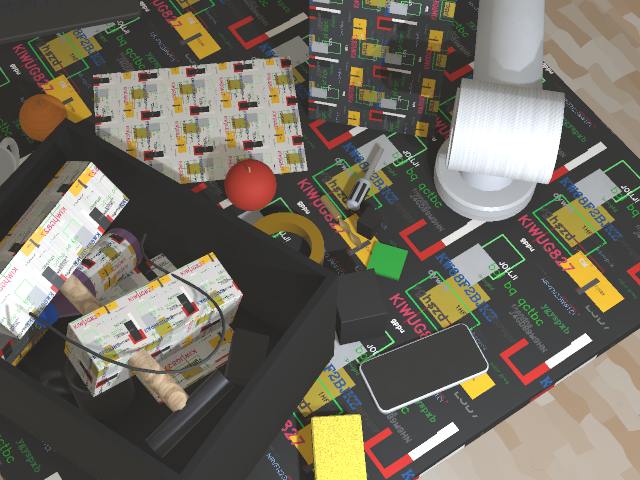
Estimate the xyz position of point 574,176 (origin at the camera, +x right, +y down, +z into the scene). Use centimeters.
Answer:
(36.4, -9.1, 167.8)

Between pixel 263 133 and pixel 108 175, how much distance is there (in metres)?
0.30

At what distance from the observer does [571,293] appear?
5.193ft

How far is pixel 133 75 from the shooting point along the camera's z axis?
1759 mm

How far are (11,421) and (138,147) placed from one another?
43.9 centimetres

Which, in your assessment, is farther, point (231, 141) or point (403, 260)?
point (231, 141)

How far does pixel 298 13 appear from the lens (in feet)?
5.99

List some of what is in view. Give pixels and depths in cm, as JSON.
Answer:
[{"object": "block", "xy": [369, 223], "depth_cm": 159.5}]

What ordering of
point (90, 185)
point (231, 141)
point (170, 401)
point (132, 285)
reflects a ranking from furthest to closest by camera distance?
point (231, 141) > point (132, 285) > point (90, 185) > point (170, 401)

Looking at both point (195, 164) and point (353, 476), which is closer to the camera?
point (353, 476)

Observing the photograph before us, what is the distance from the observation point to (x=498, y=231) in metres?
1.63

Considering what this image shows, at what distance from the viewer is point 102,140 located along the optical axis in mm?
1432

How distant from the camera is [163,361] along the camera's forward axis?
4.612 ft

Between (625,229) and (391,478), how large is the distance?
0.49m

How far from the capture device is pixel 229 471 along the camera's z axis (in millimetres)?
1355

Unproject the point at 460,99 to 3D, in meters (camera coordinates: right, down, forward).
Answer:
(0.161, -0.161, 1.344)

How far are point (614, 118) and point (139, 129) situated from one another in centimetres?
122.0

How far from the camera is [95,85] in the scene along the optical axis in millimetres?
1749
